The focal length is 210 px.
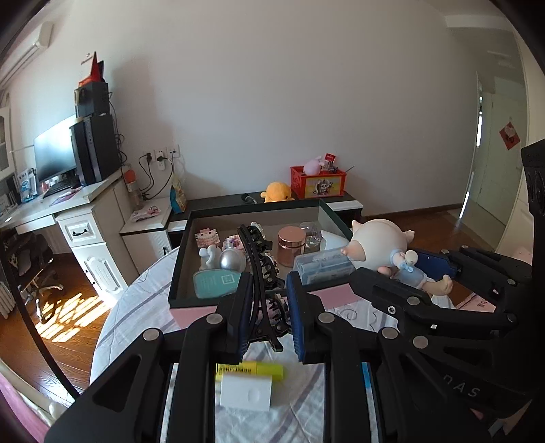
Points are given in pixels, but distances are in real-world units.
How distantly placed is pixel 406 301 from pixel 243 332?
8.1cm

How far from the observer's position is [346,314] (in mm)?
258

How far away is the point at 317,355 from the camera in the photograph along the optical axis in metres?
0.066

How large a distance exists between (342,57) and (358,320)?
1.625 m

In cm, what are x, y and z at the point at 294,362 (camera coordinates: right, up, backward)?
(3.1, -16.1, -20.6)

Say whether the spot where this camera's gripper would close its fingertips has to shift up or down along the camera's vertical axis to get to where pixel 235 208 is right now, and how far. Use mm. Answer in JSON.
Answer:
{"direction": "up", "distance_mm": 68}

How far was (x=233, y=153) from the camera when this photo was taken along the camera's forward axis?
130.3 centimetres

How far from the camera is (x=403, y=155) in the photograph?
156.6 centimetres

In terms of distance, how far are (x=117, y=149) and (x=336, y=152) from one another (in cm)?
153.1

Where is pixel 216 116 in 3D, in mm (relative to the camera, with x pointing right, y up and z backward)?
(-317, 673, -1163)

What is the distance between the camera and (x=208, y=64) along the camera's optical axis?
0.981 meters

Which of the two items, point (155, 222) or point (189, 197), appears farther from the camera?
point (189, 197)

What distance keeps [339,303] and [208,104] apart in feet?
4.228

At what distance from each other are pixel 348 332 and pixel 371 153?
175.8 cm

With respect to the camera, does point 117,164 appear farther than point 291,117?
No

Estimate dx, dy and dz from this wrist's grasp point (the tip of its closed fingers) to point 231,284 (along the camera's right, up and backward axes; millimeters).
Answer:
(-49, -46, -144)

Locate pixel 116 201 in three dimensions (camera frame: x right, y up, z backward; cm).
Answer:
(-86.5, 12.7, -97.0)

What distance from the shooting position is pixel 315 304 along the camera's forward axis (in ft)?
0.300

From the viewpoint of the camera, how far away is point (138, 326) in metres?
0.233

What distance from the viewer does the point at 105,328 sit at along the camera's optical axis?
0.218 metres

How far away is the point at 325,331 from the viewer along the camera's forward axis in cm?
7.3

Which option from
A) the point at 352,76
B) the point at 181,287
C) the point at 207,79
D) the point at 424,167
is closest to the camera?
the point at 181,287

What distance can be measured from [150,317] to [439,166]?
8.791 feet

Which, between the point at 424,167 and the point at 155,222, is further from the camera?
the point at 424,167

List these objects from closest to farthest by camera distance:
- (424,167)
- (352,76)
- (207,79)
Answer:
(207,79)
(352,76)
(424,167)

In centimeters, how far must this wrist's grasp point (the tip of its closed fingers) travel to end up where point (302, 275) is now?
13.8

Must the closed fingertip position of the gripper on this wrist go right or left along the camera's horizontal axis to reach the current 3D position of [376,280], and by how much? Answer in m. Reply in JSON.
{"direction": "right", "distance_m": 0.062}
